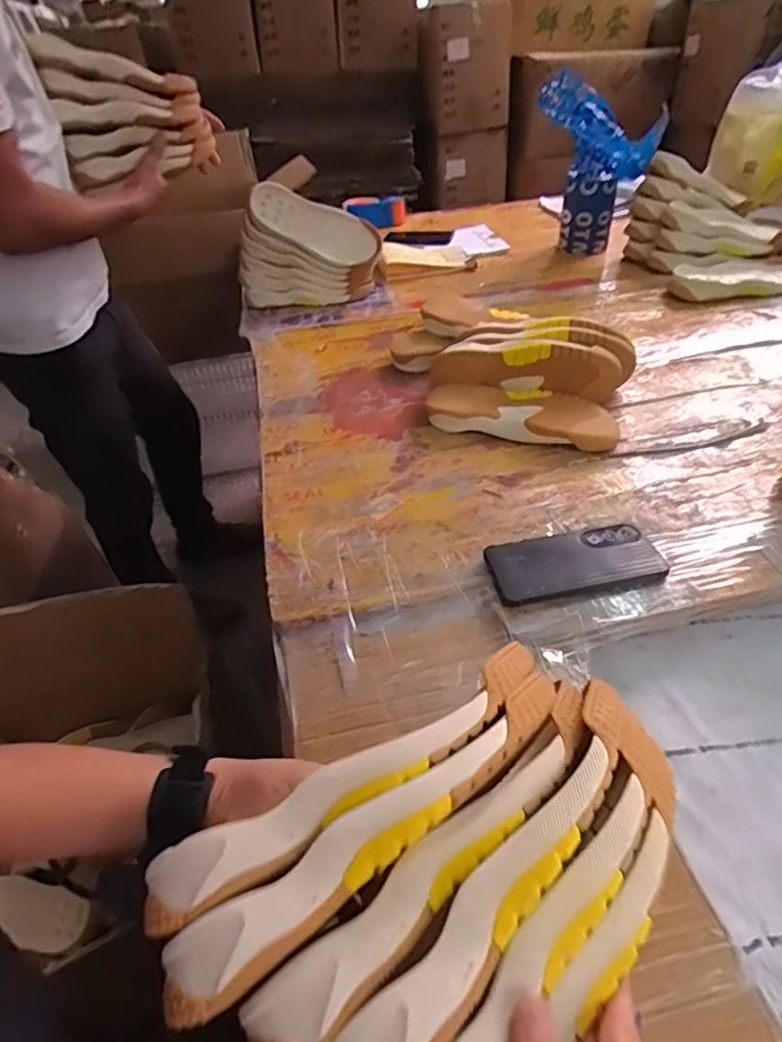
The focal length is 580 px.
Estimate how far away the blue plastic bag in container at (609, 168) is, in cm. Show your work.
Opposite edges: (566, 68), (568, 254)
Physical size ≈ 39.0 cm
Apparent size = √((568 − 566)² + (254 − 68)²) = 186 px
Distance = focal length × physical size ÷ apparent size = 580 × 39.0 ÷ 186 = 121.6 cm
